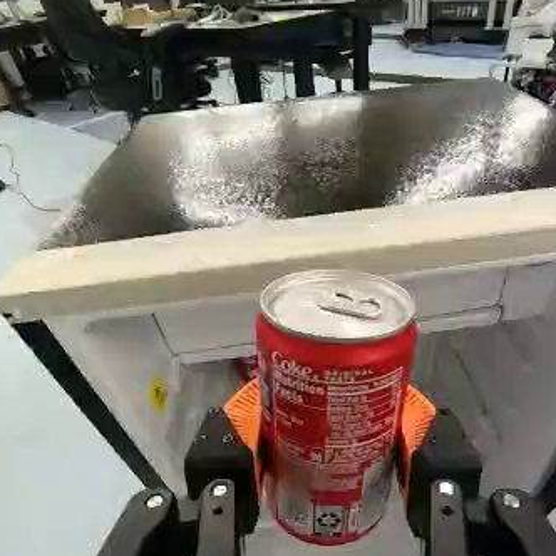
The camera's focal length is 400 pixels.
- Please estimate the real-world length of the red can at pixel (335, 329), taking its longest visible dimension. (in centimeters) Tell me briefly.
- It comes to about 11.6 cm.
- how wide would u say the red can at pixel (335, 329) is
(in centimeters) Tell me briefly.
- That'd be about 5.0 cm.
- Figure out whether the yellow sticker at pixel (156, 391) or the red can at pixel (335, 329) is nearer the camera. Tell me briefly.
- It looks like the red can is nearer.
